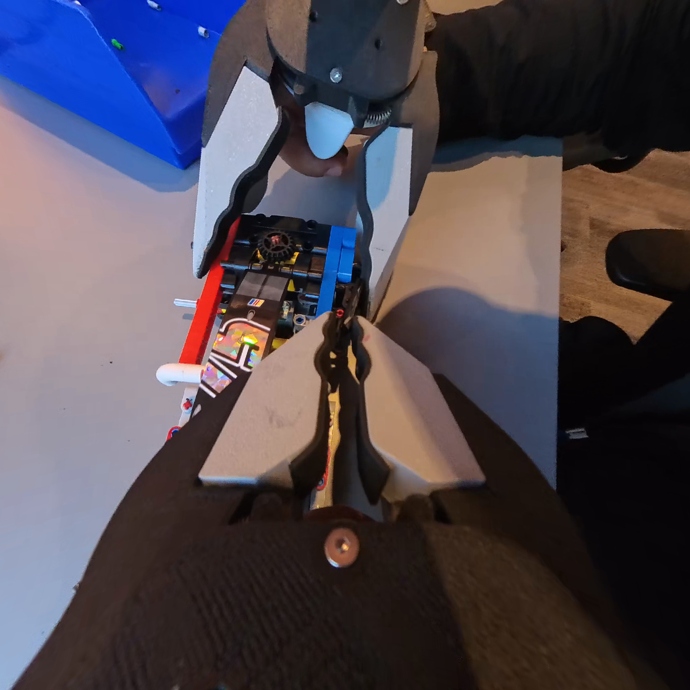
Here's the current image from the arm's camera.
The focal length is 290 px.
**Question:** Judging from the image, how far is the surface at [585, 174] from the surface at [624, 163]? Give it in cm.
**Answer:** It comes to 89.0 centimeters.

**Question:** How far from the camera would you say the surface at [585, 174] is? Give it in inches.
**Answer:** The camera is 52.2 inches from the surface at [585, 174].

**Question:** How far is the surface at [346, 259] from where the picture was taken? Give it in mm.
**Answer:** Looks like 169 millimeters.

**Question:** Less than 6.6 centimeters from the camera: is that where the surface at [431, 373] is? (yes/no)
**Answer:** no

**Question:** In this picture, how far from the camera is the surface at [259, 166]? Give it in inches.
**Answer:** It's about 5.8 inches away.

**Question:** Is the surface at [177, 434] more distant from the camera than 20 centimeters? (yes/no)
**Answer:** no

